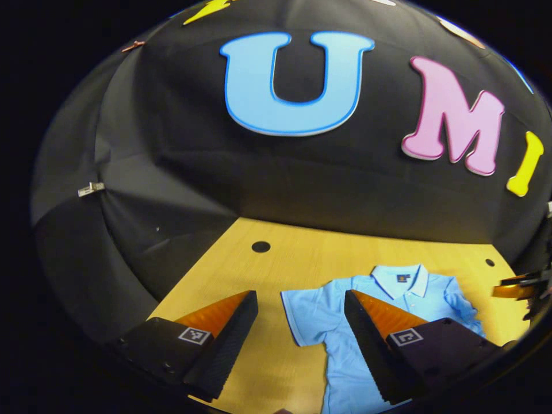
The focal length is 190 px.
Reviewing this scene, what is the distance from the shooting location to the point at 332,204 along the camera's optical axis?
465 mm

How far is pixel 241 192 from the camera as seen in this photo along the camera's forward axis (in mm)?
515

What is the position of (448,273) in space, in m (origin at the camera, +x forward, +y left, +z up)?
(0.325, -0.496, -0.229)

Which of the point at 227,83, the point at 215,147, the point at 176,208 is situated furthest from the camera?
the point at 176,208

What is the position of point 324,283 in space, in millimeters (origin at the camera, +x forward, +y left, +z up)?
(387, -109, -206)

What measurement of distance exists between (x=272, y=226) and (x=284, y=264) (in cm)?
19.8

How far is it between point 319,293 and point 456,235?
0.532 metres

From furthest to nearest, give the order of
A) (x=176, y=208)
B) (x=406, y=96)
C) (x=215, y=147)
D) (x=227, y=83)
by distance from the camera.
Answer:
(x=176, y=208) → (x=215, y=147) → (x=227, y=83) → (x=406, y=96)

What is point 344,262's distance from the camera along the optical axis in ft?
1.479

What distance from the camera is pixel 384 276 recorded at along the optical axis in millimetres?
372

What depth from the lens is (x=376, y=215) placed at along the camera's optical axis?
0.446 m

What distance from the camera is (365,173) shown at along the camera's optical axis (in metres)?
0.376

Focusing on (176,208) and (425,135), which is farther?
(176,208)

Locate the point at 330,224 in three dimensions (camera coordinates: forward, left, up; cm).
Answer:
(53.1, -16.4, -6.0)

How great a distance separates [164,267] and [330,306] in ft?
1.602

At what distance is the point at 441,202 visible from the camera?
347mm

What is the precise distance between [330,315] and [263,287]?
0.168 meters

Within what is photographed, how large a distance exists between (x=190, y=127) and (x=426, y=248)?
833 millimetres

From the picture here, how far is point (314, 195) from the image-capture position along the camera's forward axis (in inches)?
18.13

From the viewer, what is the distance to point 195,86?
1.093ft

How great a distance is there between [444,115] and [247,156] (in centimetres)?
47.3

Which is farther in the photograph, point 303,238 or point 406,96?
point 303,238

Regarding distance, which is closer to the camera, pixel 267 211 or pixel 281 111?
pixel 281 111
